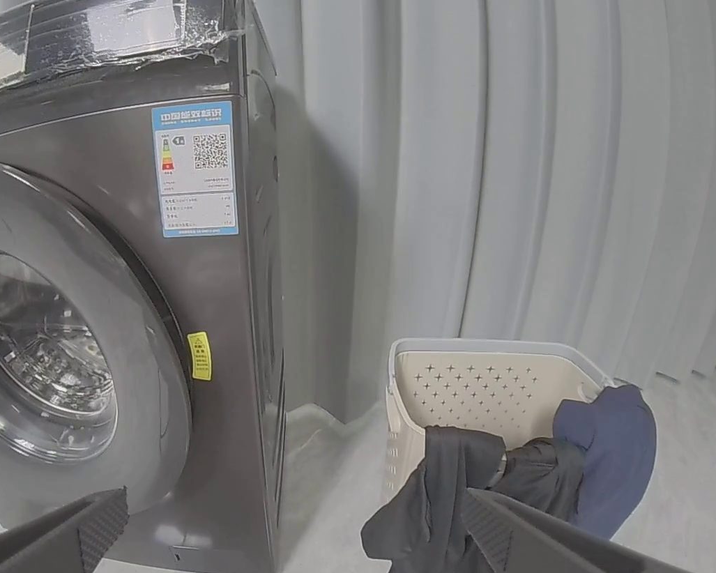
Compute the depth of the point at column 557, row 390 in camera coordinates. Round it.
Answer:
Approx. 67cm
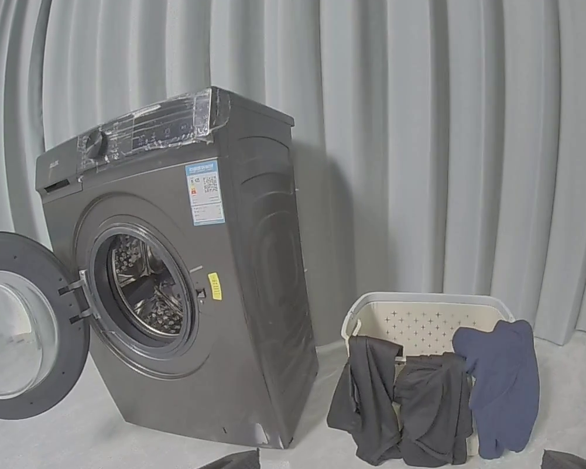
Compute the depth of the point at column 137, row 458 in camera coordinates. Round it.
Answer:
Approx. 75cm
